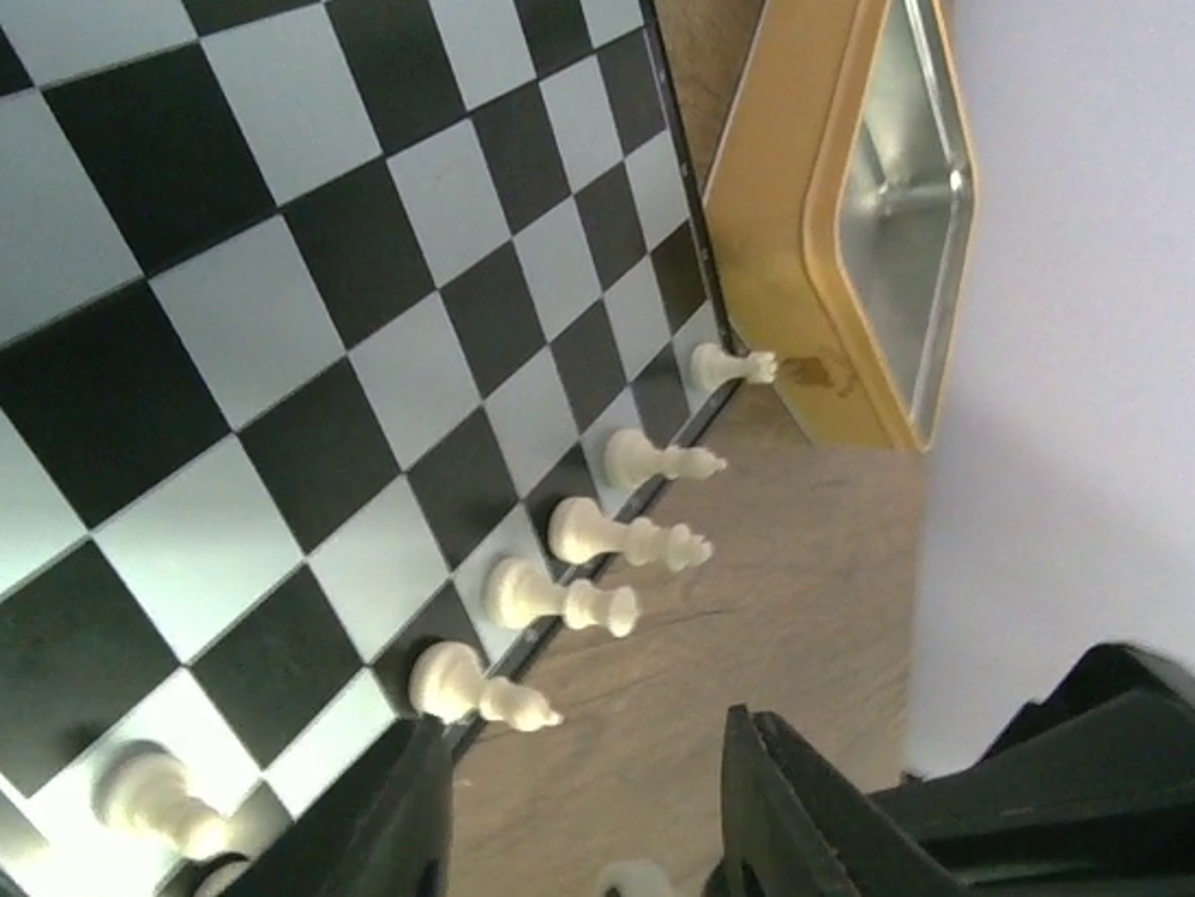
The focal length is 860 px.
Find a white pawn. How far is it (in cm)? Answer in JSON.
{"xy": [450, 686], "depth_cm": 20.4}
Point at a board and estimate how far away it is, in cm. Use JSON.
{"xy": [295, 254], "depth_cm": 17.3}
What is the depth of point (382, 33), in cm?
18.8
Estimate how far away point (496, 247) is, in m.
0.222
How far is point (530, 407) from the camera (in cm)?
23.7
